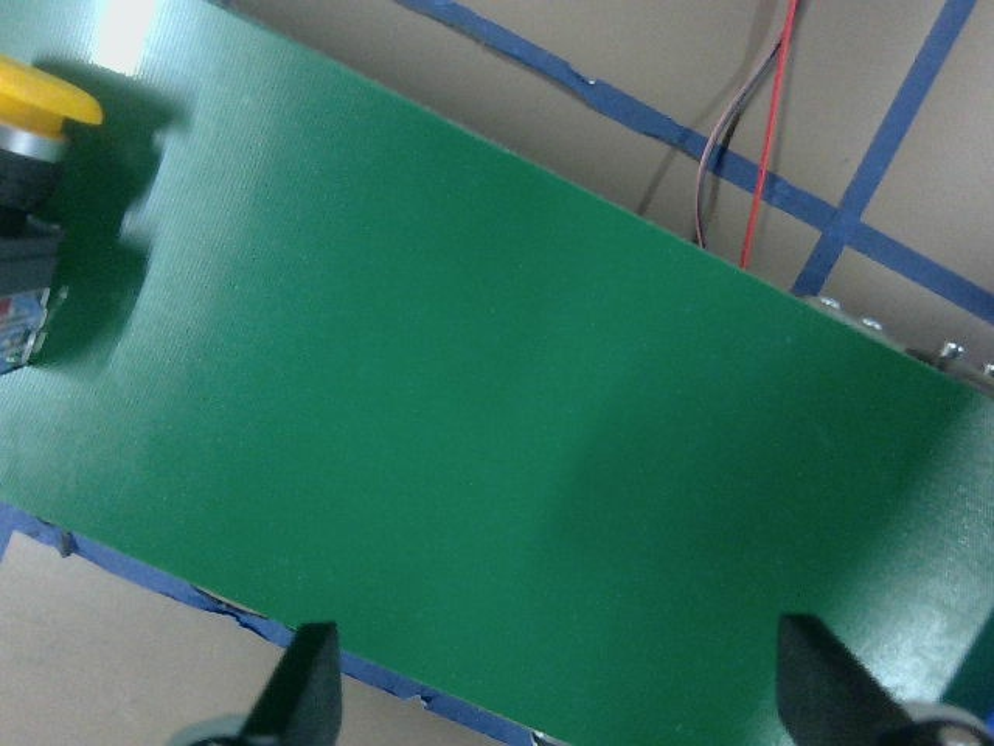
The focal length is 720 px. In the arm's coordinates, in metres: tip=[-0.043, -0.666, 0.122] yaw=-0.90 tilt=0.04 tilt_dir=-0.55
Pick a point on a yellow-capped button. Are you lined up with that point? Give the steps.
Yellow-capped button: pixel (39, 100)
Going straight down, the gripper lands at: (535, 555)
Offset right in the picture ≈ -0.112 m
Offset up in the picture ≈ 0.121 m
Picture right, in the arm's axes = (cos(yaw), sin(yaw)) = (cos(-0.90), sin(-0.90)) = (0.622, -0.783)
Picture up, in the arm's axes = (-sin(yaw), cos(yaw)) = (0.783, 0.622)
Move = offset right × picture right + offset up × picture up = -0.112 × (0.622, -0.783) + 0.121 × (0.783, 0.622) = (0.025, 0.163) m
Goal = tip + move = (-0.043, -0.666) + (0.025, 0.163) = (-0.018, -0.503) m
Length of the move = √(0.025² + 0.163²) = 0.165 m
Lined up (within 0.02 m)? 0.165 ≥ 0.02, so no
